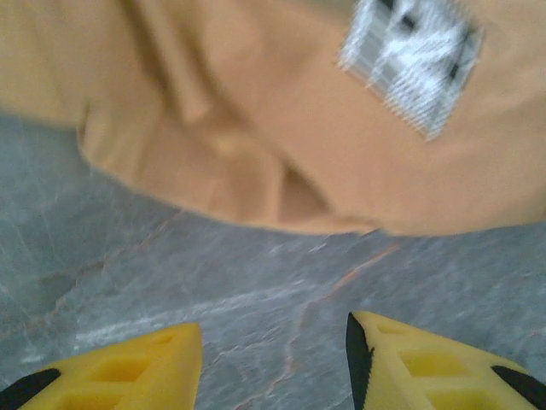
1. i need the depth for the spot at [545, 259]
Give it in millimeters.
It's 299 mm away.
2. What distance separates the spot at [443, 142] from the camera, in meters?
That's 0.166 m.
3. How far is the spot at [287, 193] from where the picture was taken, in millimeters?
Looks like 153 mm.
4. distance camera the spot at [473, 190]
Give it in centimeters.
Roughly 18.9 cm.
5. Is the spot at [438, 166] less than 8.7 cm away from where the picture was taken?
No.
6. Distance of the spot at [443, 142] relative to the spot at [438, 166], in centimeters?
Best guess: 1.2 cm.
